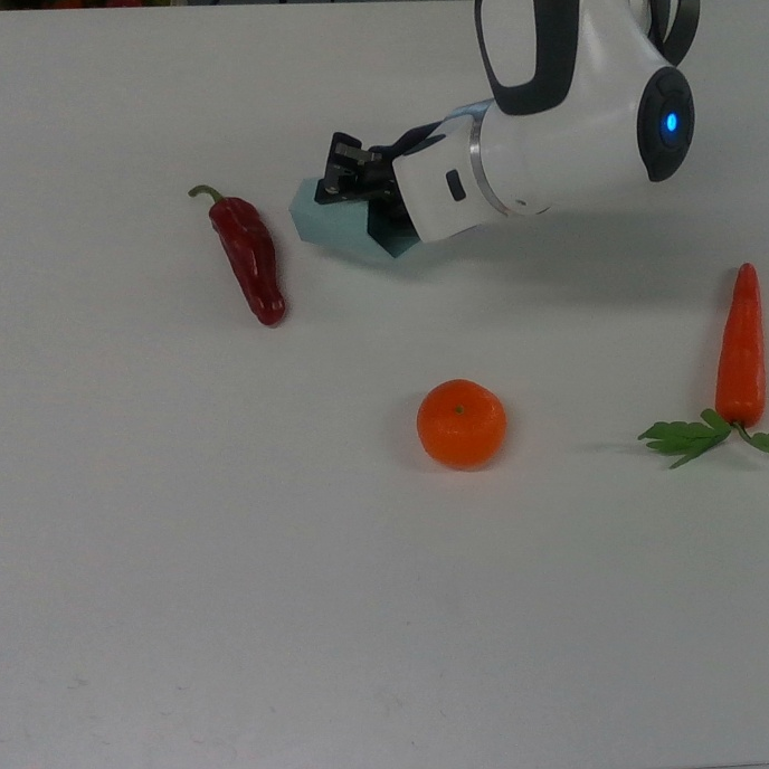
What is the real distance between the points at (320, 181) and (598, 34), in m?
0.328
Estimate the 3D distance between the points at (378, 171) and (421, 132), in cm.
5.2
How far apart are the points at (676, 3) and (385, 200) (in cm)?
28.3
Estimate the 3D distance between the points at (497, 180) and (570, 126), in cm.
7.7
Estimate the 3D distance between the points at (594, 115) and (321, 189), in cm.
31.7
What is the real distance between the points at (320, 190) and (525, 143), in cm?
26.3
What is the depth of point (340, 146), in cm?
78.0
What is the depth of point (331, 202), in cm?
88.4
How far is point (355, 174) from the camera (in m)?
0.830
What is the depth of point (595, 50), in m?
0.626
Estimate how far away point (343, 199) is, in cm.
87.1
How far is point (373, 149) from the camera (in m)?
0.785
